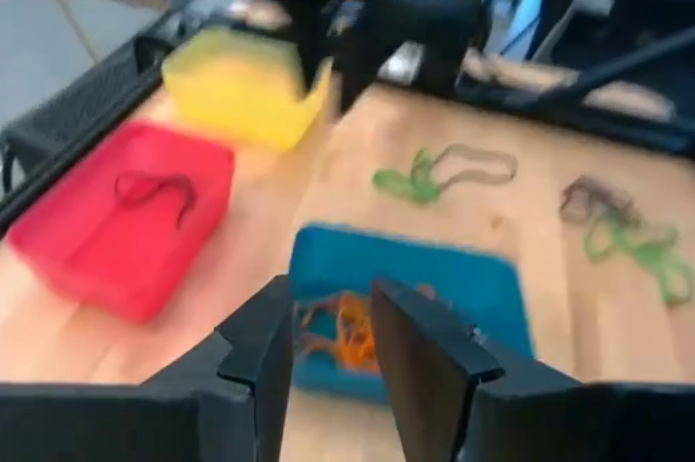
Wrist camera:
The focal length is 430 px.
Q: If this photo were printed on thin paper and viewed from the printed side, on which side would the red basket located at (108, 237) be: left or right?
A) right B) left
A: B
Q: Could the gripper sweep through the whole right half of the photo and hit the yellow basket located at (230, 74)?
A) no B) yes
A: A
